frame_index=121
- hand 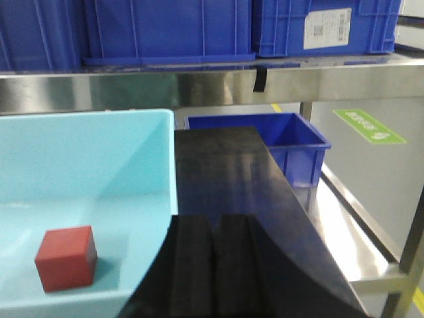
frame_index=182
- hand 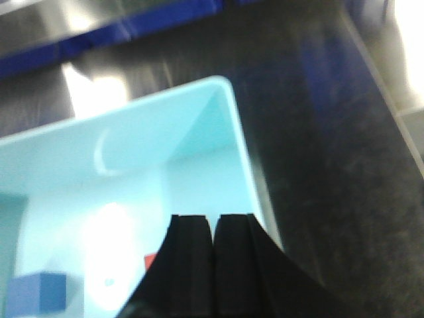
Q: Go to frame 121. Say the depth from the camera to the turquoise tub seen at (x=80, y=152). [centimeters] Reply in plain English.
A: 35.4 cm or so.
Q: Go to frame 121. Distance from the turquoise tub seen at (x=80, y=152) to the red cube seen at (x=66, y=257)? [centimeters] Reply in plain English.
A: I get 13.5 cm.
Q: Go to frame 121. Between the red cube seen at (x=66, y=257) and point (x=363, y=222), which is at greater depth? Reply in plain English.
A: Looks like point (x=363, y=222).
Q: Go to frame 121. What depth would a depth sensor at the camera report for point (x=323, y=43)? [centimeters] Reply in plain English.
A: 73.5 cm from the camera.
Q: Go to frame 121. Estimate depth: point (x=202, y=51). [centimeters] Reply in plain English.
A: I'd say 69.2 cm.
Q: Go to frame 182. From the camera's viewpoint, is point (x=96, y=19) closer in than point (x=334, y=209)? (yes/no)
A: No.
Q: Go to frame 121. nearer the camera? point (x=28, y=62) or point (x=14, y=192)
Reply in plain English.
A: Point (x=14, y=192), by the look of it.
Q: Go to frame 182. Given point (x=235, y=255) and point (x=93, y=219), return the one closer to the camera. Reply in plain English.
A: Should be point (x=235, y=255).
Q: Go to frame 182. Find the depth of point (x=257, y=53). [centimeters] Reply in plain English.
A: 38.8 cm.
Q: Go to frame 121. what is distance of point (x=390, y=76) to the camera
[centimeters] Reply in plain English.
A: It's roughly 55.1 cm from the lens.
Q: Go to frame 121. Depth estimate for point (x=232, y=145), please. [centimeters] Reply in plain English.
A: It's about 51.0 cm away.
